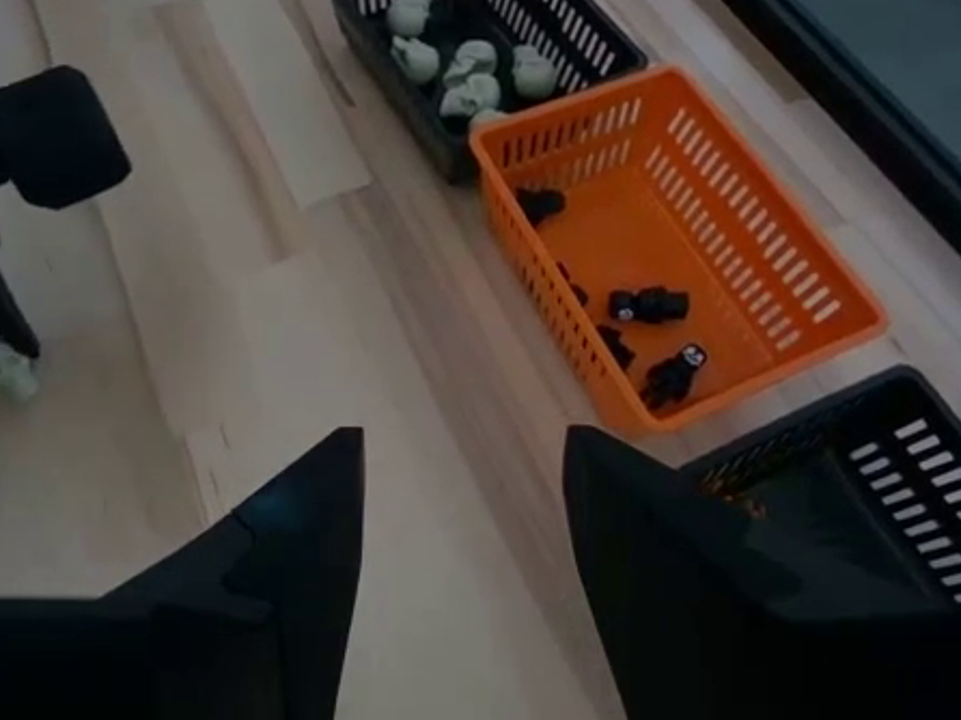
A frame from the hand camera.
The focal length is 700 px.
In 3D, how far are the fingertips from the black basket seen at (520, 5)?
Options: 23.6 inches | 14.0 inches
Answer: 14.0 inches
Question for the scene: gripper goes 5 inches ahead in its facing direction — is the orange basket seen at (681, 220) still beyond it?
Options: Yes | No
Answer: Yes
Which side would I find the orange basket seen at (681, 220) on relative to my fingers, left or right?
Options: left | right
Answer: right
